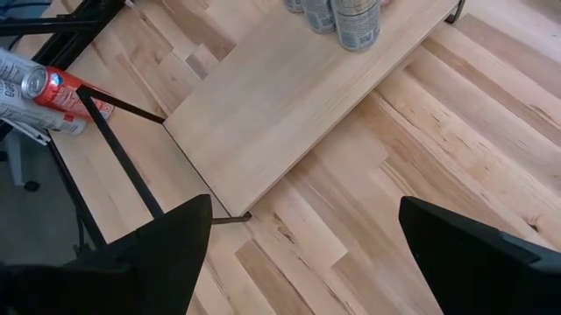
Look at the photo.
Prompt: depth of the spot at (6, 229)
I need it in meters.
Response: Roughly 1.77 m.

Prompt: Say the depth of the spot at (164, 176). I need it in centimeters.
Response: It's roughly 48 cm from the lens.

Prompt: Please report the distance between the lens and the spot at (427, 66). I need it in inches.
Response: I'd say 15 in.

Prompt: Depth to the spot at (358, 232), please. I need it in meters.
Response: Its depth is about 0.37 m.

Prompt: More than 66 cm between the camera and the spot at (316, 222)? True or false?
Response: False

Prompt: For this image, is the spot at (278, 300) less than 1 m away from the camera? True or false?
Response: True

